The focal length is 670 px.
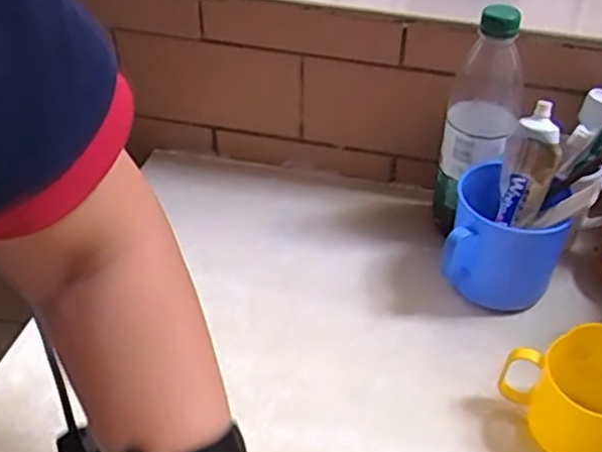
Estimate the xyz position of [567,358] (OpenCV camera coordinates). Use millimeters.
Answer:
(193, 96, 479)

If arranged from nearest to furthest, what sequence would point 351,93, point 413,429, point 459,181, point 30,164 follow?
point 30,164 < point 413,429 < point 459,181 < point 351,93

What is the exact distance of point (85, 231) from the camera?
0.33m

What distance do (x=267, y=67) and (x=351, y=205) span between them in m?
0.16

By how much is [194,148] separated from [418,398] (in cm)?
37.5

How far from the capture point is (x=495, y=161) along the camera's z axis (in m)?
0.57

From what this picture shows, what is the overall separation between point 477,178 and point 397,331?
153 millimetres

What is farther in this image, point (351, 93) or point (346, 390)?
point (351, 93)

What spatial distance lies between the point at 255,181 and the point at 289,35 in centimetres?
16.2

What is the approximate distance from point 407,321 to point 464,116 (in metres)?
0.19

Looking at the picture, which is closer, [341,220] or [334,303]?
[334,303]

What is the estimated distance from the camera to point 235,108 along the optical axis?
705 millimetres

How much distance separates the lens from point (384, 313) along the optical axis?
0.57 metres

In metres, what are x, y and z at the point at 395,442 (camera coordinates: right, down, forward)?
(0.068, 0.154, 0.476)

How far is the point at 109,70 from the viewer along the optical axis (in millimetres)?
300

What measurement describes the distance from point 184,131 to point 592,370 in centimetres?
46.5

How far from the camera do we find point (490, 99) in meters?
0.58

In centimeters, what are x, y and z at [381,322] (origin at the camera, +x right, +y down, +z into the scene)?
(6.8, 8.1, 56.4)

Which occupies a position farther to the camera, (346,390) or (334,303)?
(334,303)

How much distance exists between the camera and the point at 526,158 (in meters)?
0.54

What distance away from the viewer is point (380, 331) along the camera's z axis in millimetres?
555

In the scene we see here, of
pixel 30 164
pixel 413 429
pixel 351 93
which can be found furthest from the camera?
pixel 351 93

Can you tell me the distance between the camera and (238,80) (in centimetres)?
68.7
